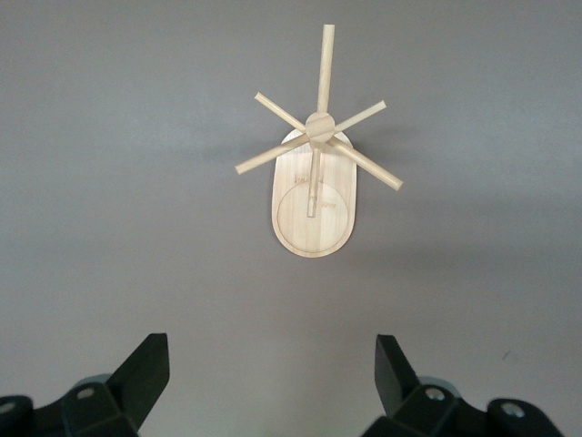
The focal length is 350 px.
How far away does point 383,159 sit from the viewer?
574 millimetres

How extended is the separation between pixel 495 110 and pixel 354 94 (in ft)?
0.73

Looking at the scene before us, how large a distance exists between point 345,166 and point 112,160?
39.3cm

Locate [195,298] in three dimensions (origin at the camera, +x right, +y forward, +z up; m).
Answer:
(-0.177, 0.632, -0.136)

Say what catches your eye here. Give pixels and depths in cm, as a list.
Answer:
- central post (319, 127): 29.0 cm

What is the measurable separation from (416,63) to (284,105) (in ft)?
0.71

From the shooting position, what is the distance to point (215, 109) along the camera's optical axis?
1.883 feet

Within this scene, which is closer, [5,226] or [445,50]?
[445,50]

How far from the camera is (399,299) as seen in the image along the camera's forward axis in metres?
0.61

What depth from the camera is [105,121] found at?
0.59 meters

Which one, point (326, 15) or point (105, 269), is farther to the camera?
point (105, 269)

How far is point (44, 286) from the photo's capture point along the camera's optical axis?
64.2 centimetres

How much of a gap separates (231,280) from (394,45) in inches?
18.43

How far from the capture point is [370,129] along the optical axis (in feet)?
1.86

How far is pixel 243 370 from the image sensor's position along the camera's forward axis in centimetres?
65.1

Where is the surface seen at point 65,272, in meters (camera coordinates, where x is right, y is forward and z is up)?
(-0.414, 0.635, -0.091)

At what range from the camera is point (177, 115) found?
0.58 meters
